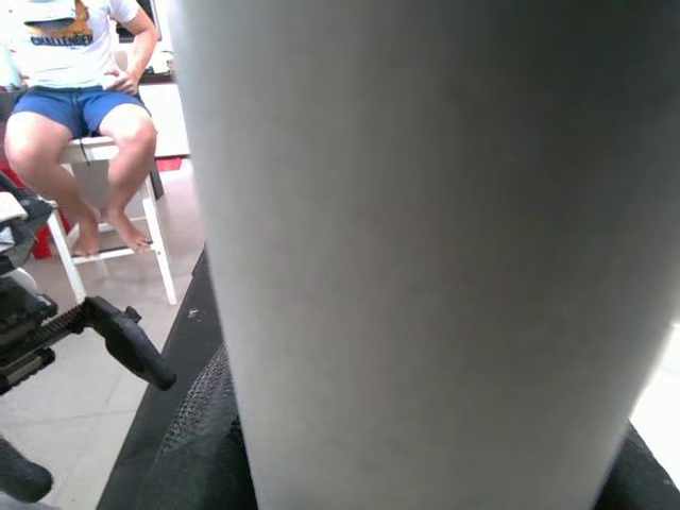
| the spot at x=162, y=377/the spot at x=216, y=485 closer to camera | The spot at x=216, y=485. |
